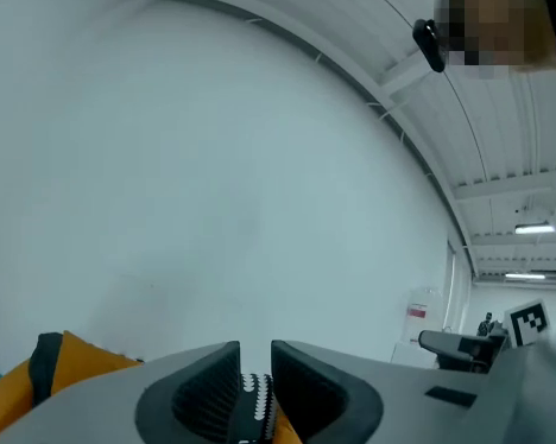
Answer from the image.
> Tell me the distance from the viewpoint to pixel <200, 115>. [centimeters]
66.6 centimeters from the camera.
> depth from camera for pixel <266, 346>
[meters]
Approximately 0.610 meters.
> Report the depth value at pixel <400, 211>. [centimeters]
133.9 centimeters or so.
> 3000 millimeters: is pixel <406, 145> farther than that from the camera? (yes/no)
No.
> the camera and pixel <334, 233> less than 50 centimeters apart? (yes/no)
No.
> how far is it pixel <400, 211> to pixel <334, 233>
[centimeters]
Just about 84.6 centimeters.
